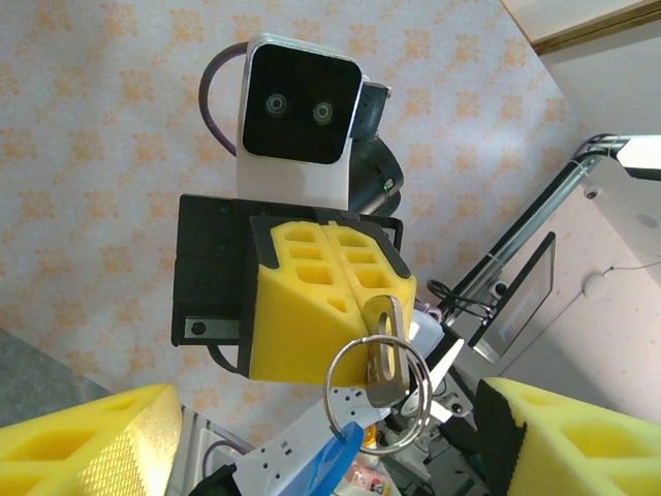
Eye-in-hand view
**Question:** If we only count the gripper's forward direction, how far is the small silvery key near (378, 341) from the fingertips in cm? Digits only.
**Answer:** 0.9

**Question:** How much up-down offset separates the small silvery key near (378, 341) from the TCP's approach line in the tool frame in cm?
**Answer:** 1.0 up

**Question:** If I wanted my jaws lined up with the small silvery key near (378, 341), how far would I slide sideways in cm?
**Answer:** 1.1 right

